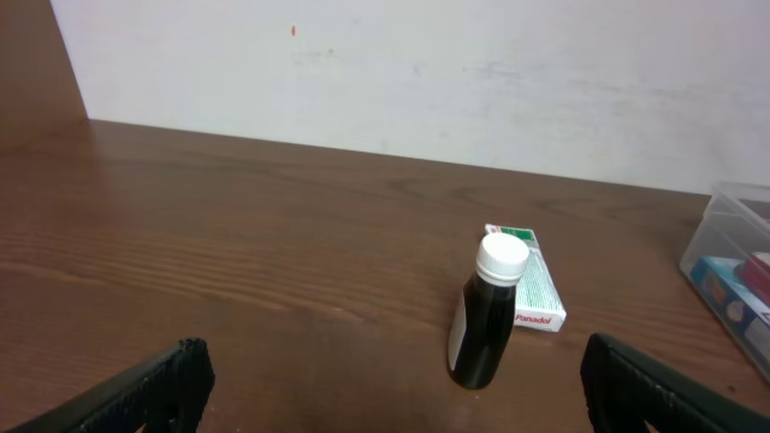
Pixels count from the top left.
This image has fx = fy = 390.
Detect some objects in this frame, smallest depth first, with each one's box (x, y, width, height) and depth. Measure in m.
- black bottle white cap: [476, 232, 53, 54], 0.229 m
- blue box: [691, 256, 79, 125], 0.332 m
- clear plastic container: [680, 183, 90, 97], 0.354 m

